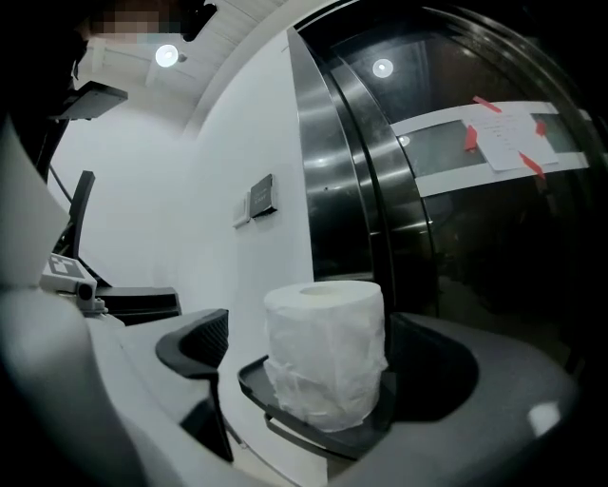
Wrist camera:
<question>Roughly how much farther back than the surface at [374, 146] is the surface at [257, 117] in cm?</question>
<answer>9.8 cm</answer>
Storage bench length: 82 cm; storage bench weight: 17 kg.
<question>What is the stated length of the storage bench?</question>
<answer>82 cm.</answer>
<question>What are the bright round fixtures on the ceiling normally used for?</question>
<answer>They are normally used to illuminate the room.</answer>
<question>Which of these is closer to the viewer: the surface at [178, 206] or the surface at [248, 331]?</question>
<answer>the surface at [248, 331]</answer>
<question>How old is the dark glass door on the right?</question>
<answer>The photo cannot show its age.</answer>
<question>Relative to the camera, is the spot at [193, 191] farther off than the surface at [348, 142]? True or false?</question>
<answer>true</answer>
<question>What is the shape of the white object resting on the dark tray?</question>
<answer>It is cylindrical, with a round hole in the top.</answer>
